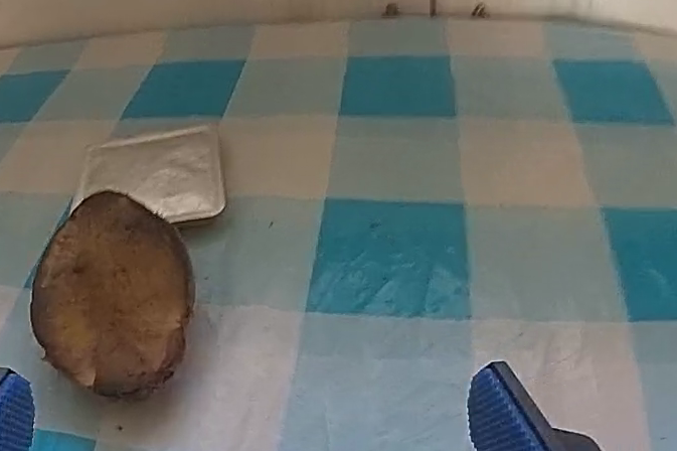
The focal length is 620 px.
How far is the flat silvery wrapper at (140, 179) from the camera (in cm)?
26.6
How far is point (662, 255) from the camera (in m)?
0.194
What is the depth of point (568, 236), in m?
0.210
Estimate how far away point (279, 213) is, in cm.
24.1
